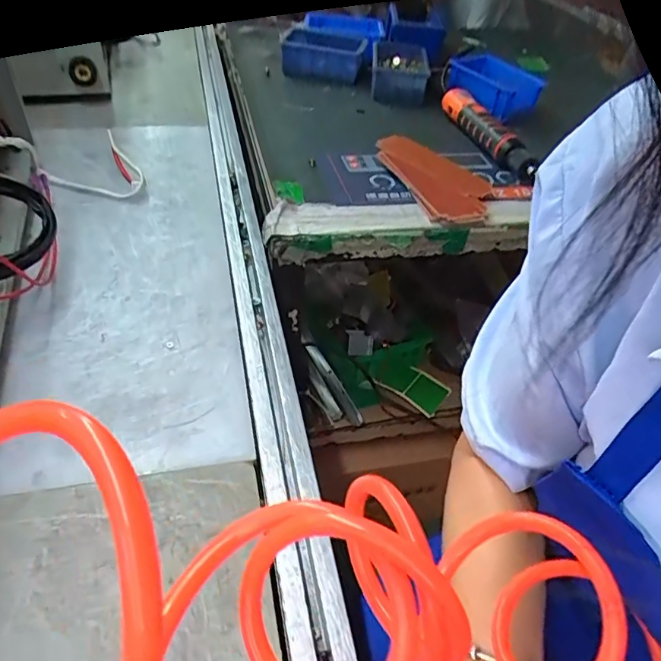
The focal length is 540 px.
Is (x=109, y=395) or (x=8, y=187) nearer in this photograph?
(x=109, y=395)

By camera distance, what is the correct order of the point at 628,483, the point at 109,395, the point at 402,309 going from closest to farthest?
the point at 628,483 < the point at 109,395 < the point at 402,309

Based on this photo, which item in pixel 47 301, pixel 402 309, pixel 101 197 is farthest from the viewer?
pixel 402 309

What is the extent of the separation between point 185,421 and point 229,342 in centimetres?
9.2

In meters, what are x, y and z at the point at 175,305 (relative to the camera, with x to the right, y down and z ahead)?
(-0.154, -0.025, 0.534)

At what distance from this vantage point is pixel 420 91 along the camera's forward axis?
0.860 meters

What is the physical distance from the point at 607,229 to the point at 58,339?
456mm

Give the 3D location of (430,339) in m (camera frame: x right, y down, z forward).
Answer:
(0.179, 0.017, 0.968)

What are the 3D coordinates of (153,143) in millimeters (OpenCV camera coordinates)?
(-241, -255, 735)

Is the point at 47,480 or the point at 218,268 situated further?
the point at 218,268

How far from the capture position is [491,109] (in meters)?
0.854

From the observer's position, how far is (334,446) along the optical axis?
35.74 inches

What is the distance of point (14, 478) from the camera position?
0.394 m

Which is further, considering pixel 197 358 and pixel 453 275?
pixel 453 275

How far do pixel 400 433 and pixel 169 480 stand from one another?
22.89 inches

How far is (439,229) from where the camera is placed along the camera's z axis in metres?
0.637

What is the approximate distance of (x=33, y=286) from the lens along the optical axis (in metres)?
0.502

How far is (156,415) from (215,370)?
0.065 m

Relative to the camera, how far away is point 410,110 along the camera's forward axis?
835 millimetres

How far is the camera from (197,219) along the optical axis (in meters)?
0.642

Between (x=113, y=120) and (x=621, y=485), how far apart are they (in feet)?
2.594

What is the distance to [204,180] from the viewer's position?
2.329 ft

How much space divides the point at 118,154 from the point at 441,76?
53.6 cm
